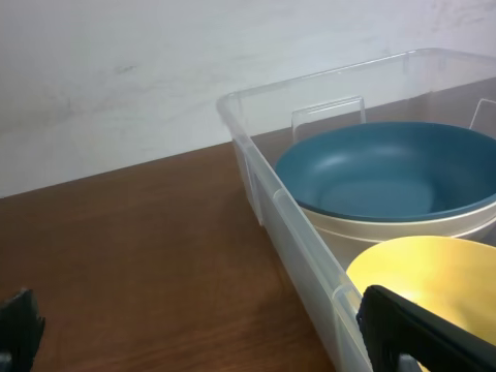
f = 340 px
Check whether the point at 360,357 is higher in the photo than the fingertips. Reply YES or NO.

NO.

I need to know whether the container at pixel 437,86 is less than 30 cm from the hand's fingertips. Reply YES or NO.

NO

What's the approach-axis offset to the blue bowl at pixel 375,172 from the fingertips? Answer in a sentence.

Along where the gripper points, the separation between its tips and the blue bowl at pixel 375,172 is 28.9 cm.

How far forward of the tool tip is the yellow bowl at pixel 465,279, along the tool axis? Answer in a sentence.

The along-axis distance from the fingertips to the yellow bowl at pixel 465,279 works out to 11.0 cm.

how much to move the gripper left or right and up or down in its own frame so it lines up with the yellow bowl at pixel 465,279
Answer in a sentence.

The alignment correction needed for the yellow bowl at pixel 465,279 in the tool frame is 18.4 cm right and 8.8 cm down.

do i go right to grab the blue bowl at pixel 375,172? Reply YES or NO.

YES

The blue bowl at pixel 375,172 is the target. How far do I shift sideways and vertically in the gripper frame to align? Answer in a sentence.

The alignment correction needed for the blue bowl at pixel 375,172 in the gripper frame is 20.1 cm right and 8.4 cm down.

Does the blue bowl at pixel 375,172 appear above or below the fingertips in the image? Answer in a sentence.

The blue bowl at pixel 375,172 appears above the fingertips in the image.

